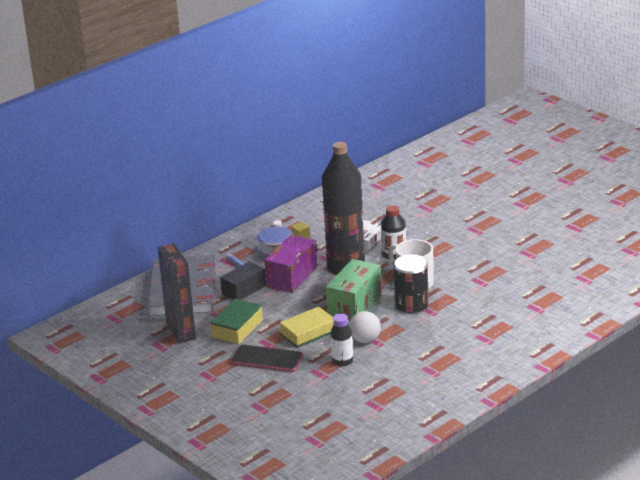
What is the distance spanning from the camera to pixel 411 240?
3744 mm

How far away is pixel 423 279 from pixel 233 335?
0.426m

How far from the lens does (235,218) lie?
13.956ft

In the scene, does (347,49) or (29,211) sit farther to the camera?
(347,49)

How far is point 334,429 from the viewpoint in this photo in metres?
3.293

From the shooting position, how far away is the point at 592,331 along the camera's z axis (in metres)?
3.545

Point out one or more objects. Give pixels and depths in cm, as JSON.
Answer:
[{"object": "bottle", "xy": [342, 210], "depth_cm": 370.7}, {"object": "box", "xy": [176, 293], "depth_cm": 352.5}]

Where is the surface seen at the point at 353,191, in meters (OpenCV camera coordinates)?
(0.074, -0.107, 3.692)

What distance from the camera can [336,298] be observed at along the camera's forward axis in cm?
361.6

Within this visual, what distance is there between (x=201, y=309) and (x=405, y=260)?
46.4cm

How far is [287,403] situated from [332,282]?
1.174 feet

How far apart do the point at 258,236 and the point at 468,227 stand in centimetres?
49.8

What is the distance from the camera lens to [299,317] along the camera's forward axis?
359.1 cm

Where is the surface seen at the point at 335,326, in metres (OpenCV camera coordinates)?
(0.032, 0.178, 3.446)

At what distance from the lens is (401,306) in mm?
3637

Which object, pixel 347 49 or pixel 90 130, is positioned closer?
pixel 90 130

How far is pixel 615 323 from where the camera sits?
3567 millimetres

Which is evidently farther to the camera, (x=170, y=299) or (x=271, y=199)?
(x=271, y=199)
